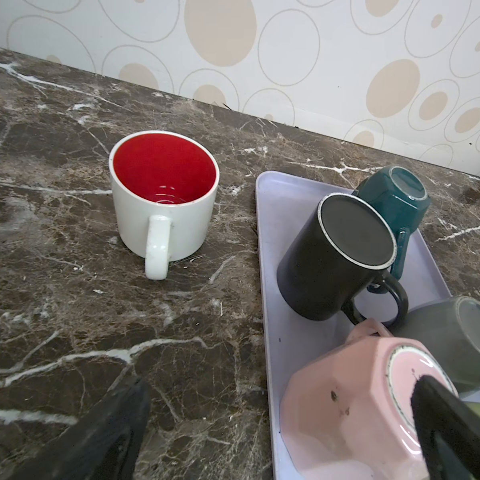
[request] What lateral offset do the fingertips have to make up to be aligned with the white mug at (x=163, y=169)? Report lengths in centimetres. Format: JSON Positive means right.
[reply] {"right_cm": -11.0}
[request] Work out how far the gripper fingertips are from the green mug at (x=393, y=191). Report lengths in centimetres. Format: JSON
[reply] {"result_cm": 22.9}
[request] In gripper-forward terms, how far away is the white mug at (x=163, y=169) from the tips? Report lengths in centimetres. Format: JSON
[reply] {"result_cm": 20.6}
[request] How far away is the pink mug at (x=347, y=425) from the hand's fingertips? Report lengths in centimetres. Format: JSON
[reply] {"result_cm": 7.8}
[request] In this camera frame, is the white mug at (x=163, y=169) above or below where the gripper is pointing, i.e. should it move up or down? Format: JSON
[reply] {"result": "up"}
